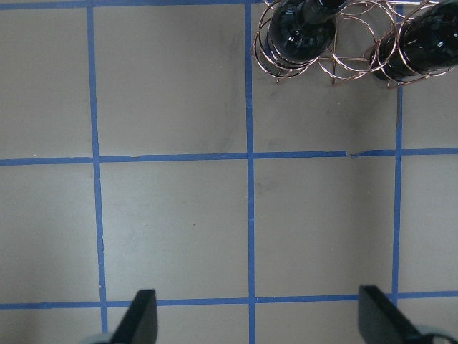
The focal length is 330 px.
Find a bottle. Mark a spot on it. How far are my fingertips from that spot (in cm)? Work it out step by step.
Where the fingertips would meet: at (255, 294), depth ≈ 16.0 cm
Bottle: at (301, 32), depth ≈ 33.7 cm
Ahead = object depth − fingertip depth = 33.7 − 16.0 = 17.7 cm
Right of the fingertips ≈ 5.9 cm
Down from the fingertips ≈ -20.0 cm
Total distance = √(ahead² + right² + down²) = √(17.7² + 5.9² + (-20.0)²) = 27.4 cm
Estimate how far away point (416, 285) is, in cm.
55.0
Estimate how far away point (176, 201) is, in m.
0.532
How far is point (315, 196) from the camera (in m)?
0.534
